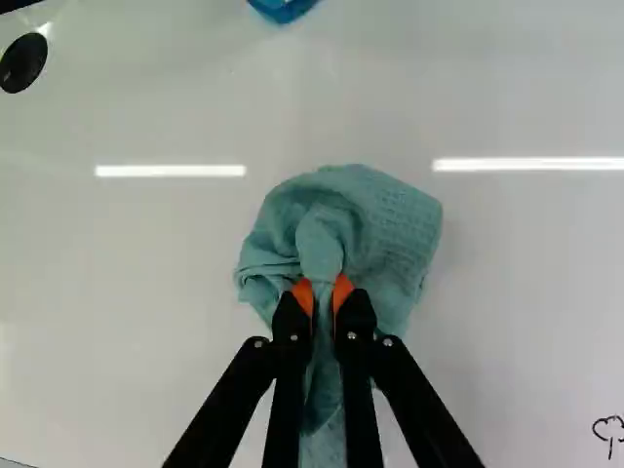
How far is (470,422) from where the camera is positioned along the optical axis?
0.20 m

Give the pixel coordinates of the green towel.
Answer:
(396,219)

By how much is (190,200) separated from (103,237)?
0.11m

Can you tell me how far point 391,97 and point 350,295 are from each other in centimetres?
21.0

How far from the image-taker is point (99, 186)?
0.859 feet

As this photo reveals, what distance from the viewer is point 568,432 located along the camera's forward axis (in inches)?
7.52

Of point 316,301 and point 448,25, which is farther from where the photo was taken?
point 448,25

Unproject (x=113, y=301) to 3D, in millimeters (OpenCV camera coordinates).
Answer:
(-225, 65, 249)

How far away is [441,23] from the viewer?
0.760ft

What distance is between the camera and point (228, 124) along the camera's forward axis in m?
0.25

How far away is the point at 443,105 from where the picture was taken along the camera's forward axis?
22.6 cm

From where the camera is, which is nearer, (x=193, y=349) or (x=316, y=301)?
(x=316, y=301)

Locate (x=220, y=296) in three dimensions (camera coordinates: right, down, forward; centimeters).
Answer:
(-10.2, 5.6, 23.6)

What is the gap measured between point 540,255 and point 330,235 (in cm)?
20.1

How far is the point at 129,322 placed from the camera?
24.5 centimetres

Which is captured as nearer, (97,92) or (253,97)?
(253,97)

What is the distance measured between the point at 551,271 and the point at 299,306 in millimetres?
231

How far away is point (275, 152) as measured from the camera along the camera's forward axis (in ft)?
0.79
